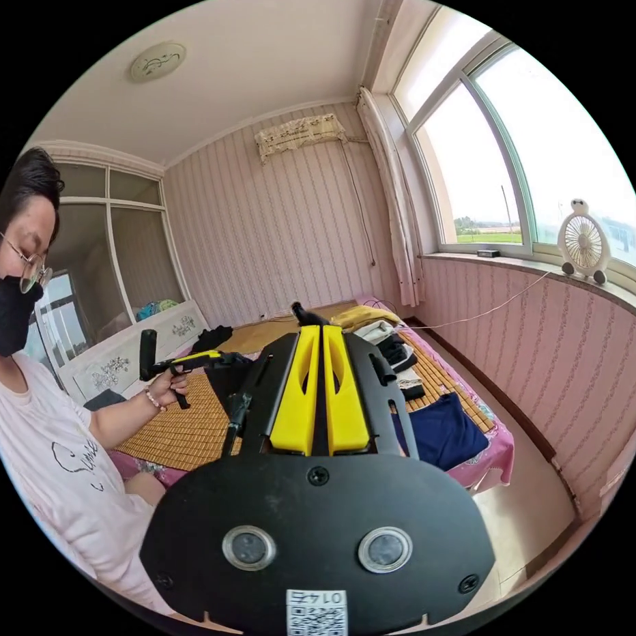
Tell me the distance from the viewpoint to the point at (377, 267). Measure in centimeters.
204.4 centimeters
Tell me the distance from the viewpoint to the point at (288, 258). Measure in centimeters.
209.4 centimeters
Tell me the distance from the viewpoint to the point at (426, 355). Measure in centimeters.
72.0 centimeters
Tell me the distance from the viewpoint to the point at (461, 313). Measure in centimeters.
119.4 centimeters
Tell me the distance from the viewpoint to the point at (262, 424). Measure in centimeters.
6.1 centimeters
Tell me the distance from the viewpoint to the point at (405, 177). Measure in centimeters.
138.3 centimeters
